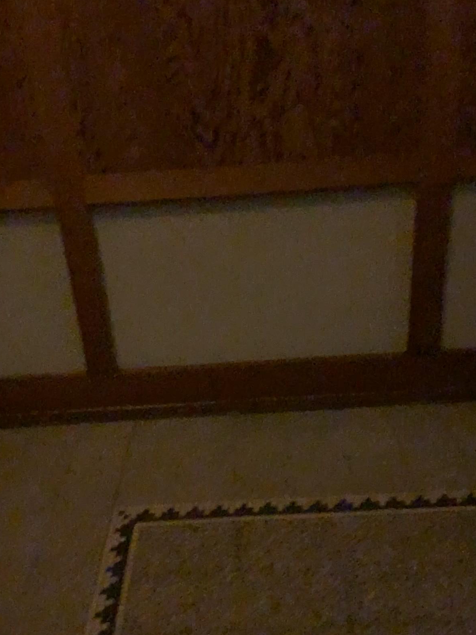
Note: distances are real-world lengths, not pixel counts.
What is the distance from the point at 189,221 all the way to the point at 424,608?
4.70 feet

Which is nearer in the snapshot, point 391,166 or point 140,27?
point 140,27

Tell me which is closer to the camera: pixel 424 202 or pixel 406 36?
pixel 406 36

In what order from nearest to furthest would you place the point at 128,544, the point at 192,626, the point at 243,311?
the point at 192,626
the point at 128,544
the point at 243,311

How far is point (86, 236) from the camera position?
230 centimetres

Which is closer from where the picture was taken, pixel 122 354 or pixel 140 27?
pixel 140 27

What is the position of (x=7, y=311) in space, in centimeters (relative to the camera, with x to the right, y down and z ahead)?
(-87, -2, 244)

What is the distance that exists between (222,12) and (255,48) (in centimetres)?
15

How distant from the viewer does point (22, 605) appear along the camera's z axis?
1771 millimetres

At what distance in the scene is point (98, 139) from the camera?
2158 mm

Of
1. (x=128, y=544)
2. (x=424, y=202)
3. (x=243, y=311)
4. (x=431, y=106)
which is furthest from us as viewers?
(x=243, y=311)

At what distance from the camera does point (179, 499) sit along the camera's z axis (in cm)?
214

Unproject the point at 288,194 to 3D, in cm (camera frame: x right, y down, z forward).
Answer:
(18, -43, 226)

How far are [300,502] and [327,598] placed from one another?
40cm

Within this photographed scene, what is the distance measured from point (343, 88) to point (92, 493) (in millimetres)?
1591

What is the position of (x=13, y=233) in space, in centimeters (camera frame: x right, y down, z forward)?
(-81, -30, 231)

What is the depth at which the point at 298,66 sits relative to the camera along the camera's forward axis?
208 centimetres

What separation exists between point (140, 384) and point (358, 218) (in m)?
1.05

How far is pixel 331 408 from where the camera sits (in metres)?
2.56

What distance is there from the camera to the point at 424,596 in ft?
5.65

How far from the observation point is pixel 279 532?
1974 mm

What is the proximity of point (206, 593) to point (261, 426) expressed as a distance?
83 centimetres

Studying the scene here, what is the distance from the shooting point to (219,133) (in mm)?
2159
